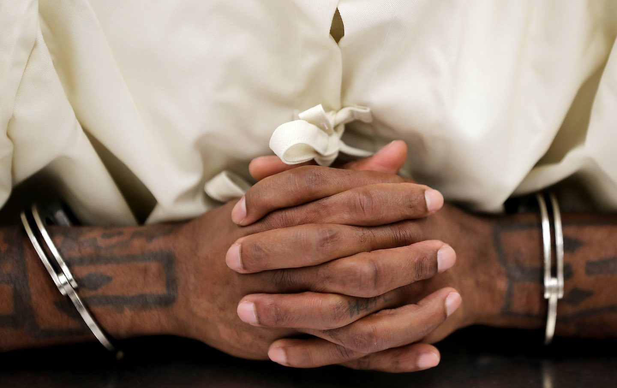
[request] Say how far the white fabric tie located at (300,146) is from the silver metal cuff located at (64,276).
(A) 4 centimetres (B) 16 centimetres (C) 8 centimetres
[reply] (B) 16 centimetres
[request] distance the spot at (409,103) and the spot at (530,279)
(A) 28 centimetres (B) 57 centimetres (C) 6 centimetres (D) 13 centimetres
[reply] (D) 13 centimetres
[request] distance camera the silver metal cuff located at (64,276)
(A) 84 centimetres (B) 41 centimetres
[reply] (B) 41 centimetres
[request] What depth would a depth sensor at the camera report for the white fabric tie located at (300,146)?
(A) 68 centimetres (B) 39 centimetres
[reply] (B) 39 centimetres
